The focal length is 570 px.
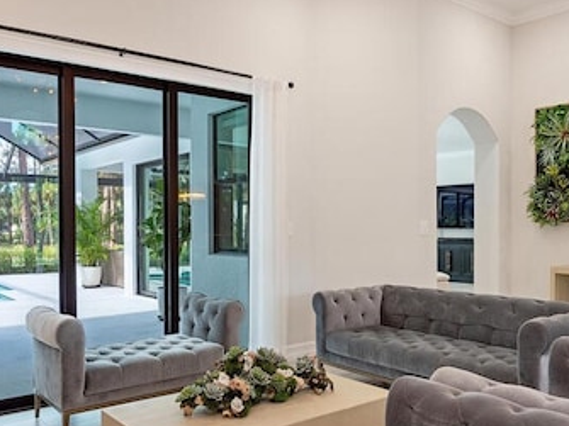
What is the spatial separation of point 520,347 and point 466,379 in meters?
1.60

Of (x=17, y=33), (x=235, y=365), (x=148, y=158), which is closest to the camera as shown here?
(x=235, y=365)

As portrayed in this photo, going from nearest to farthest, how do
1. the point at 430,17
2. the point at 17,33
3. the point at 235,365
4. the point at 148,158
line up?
the point at 235,365 < the point at 17,33 < the point at 148,158 < the point at 430,17

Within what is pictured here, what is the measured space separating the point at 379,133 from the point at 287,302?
6.21 ft

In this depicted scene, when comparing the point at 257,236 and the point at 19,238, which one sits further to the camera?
the point at 257,236

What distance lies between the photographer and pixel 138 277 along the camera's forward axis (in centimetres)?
481

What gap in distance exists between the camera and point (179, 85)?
4.89 metres

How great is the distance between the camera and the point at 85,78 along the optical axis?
173 inches

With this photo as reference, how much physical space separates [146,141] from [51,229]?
111cm

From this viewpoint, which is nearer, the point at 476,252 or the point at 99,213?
the point at 99,213

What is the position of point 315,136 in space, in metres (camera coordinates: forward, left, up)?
(5.63, -0.30, 0.75)

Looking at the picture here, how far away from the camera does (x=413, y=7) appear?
5.64 metres

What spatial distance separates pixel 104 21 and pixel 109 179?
47.5 inches

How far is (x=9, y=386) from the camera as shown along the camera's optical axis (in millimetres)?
4075

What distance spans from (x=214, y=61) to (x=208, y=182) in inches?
42.2

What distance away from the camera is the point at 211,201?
5.29 meters

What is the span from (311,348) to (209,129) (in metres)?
2.31

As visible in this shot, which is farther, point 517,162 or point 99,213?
point 517,162

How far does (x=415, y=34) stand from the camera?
5649 mm

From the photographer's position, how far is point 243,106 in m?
5.39

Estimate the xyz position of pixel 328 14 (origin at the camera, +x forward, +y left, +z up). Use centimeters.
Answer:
(569, -44, 196)

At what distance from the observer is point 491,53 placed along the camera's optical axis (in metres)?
6.46

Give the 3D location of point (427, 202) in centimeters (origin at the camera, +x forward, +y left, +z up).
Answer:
(564, -142, 10)
